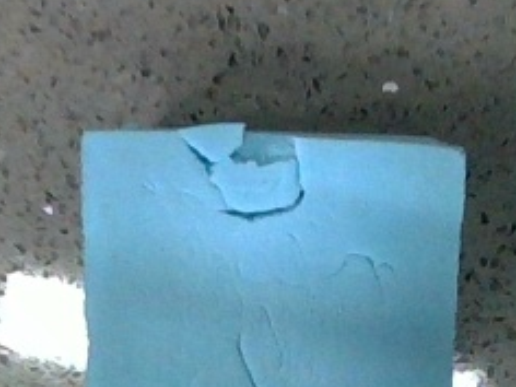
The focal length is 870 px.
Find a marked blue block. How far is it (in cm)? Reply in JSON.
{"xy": [270, 274], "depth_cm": 13.2}
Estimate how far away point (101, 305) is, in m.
0.135
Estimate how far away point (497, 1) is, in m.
0.188
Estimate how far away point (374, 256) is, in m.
0.130
